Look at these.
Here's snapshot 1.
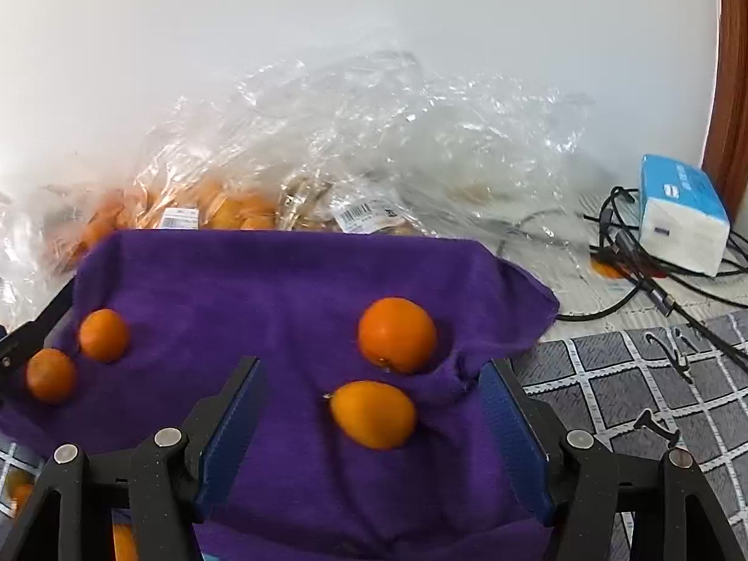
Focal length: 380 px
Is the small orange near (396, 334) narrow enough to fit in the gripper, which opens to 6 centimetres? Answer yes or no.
yes

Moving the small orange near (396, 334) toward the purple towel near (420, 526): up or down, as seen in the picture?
down

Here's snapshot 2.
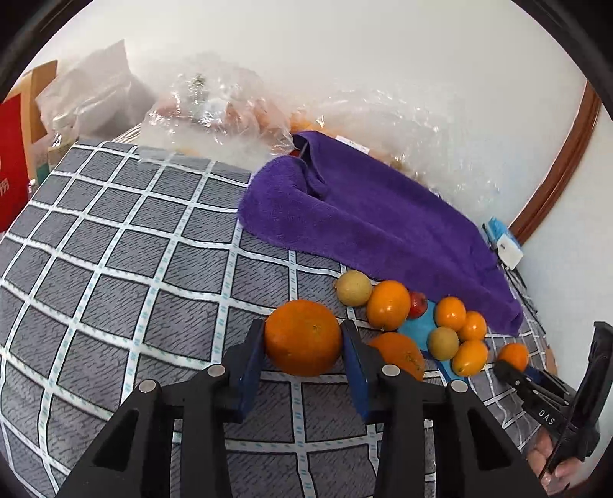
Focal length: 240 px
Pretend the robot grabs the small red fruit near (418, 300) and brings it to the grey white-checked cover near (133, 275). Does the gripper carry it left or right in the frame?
left

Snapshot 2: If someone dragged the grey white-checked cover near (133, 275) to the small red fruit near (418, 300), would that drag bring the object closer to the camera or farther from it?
farther

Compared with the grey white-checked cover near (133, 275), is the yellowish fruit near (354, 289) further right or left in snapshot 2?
right

